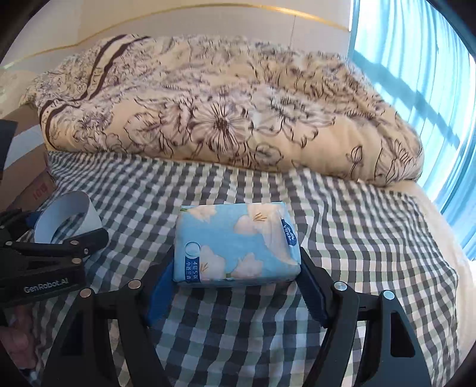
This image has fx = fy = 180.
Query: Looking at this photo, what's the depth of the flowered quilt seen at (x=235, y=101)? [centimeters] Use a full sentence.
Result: From where the picture was taken, the flowered quilt seen at (x=235, y=101) is about 24.5 centimeters away.
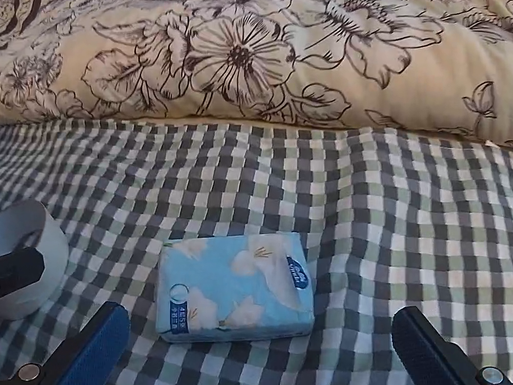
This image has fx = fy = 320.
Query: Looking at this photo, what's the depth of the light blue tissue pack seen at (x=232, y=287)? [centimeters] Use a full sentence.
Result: From where the picture was taken, the light blue tissue pack seen at (x=232, y=287) is about 14.4 centimeters away.
